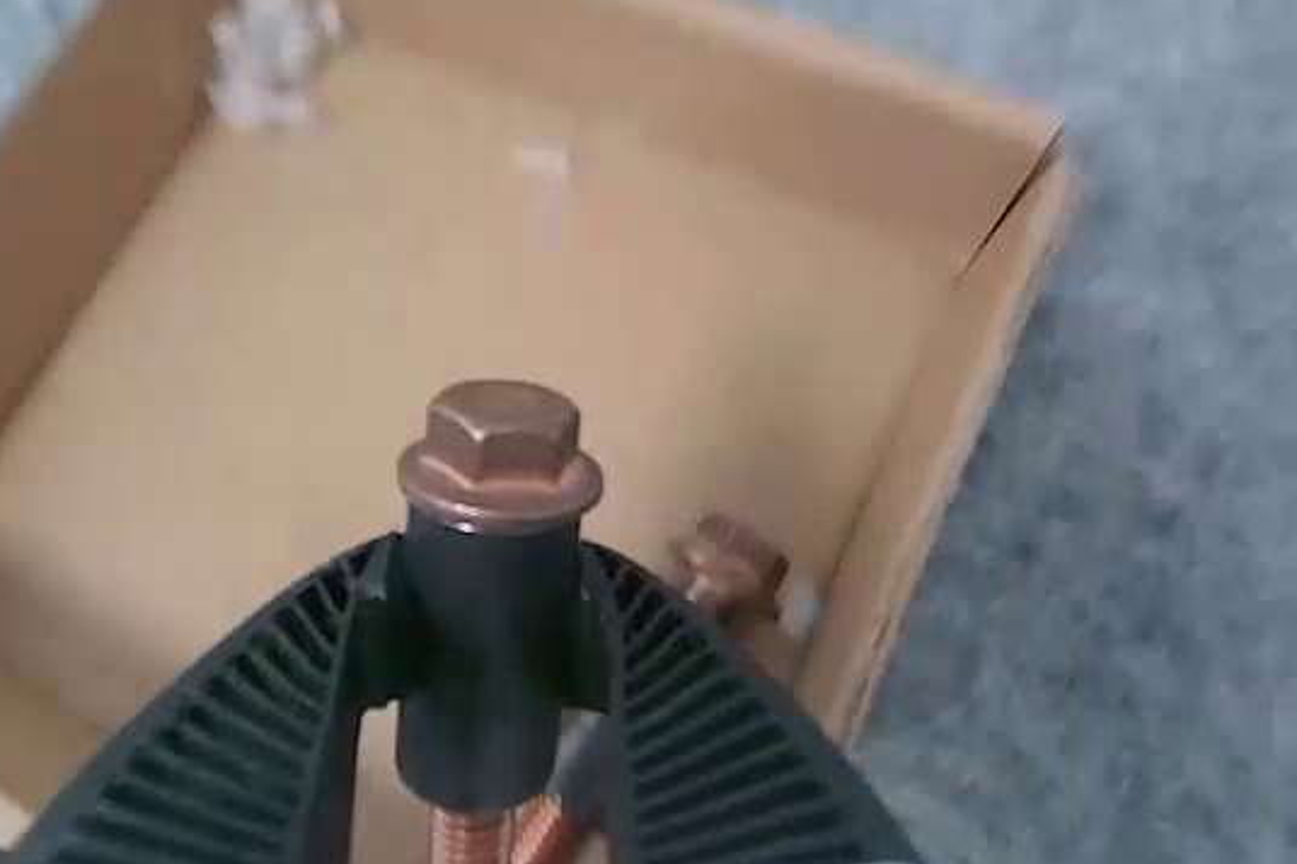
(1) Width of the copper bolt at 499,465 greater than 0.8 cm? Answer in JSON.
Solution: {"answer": true}
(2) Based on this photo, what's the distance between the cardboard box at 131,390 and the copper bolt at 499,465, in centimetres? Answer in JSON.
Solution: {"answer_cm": 12.9}
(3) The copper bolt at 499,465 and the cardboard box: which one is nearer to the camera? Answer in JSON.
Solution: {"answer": "copper bolt"}
